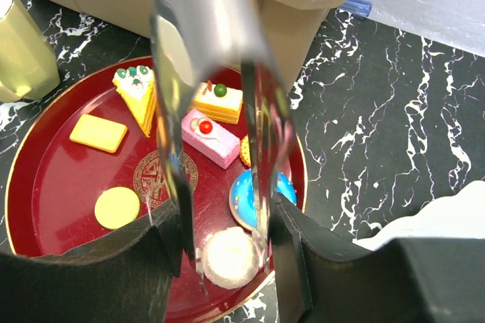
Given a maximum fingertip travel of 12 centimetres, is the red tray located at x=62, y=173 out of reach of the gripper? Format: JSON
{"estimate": true}
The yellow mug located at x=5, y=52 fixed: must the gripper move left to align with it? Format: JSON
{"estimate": true}
